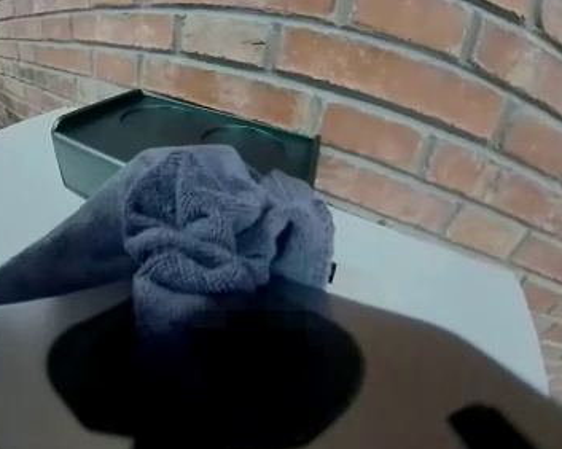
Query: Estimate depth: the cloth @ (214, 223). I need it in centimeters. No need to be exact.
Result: It's roughly 8 centimeters from the lens.
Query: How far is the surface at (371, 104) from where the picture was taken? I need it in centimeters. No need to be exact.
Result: About 22 centimeters.
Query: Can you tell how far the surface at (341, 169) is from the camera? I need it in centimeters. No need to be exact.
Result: Around 27 centimeters.
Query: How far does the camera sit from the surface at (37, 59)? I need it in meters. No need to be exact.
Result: Its depth is about 0.26 meters.
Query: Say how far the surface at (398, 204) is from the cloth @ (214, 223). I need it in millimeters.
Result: It comes to 254 millimeters.
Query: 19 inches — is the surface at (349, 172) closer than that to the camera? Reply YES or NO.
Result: YES
